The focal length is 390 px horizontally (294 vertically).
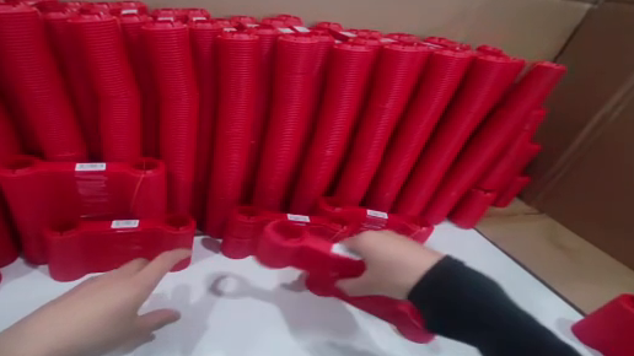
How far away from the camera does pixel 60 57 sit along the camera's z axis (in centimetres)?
30.2

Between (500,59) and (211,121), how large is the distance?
13.77 inches

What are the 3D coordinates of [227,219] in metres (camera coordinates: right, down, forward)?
(-0.108, 0.066, 0.464)

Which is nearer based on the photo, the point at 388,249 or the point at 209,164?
the point at 388,249

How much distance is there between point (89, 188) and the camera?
0.37m

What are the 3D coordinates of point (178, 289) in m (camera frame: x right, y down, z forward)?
(-0.151, 0.161, 0.424)

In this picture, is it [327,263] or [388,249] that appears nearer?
[388,249]

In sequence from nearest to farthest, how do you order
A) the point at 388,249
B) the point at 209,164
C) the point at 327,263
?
the point at 388,249 → the point at 327,263 → the point at 209,164

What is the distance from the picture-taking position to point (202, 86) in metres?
0.38

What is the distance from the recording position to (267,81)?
15.67 inches

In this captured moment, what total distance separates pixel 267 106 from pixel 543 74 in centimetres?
34.3

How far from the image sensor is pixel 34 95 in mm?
309

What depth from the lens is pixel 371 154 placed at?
0.50 meters

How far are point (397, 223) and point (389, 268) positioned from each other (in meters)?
0.20

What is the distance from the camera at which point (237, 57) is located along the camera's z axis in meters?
0.36

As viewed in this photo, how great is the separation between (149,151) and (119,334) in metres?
0.23

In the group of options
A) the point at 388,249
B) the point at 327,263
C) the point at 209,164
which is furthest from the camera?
the point at 209,164

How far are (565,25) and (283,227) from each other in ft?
2.10

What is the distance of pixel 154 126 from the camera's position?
1.276 feet

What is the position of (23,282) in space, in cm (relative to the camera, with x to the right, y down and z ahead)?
(-30.7, 14.6, 38.6)

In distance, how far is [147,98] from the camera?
0.36m

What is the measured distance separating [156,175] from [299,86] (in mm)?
193
